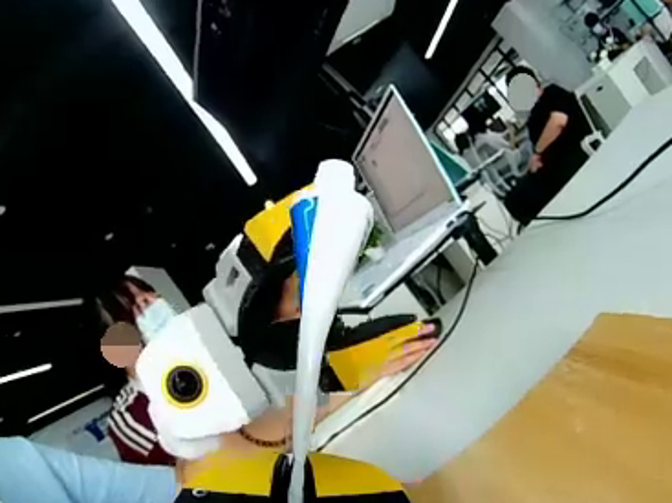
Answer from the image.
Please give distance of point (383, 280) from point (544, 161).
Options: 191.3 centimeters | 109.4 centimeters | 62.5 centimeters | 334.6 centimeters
191.3 centimeters
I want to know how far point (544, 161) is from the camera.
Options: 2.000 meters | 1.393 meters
2.000 meters
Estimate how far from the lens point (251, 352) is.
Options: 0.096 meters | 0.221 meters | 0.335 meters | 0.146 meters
0.221 meters
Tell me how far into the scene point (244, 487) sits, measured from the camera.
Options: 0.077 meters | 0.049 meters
0.077 meters
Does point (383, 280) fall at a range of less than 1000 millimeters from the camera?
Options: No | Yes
Yes
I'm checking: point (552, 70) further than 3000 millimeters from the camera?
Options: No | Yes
Yes
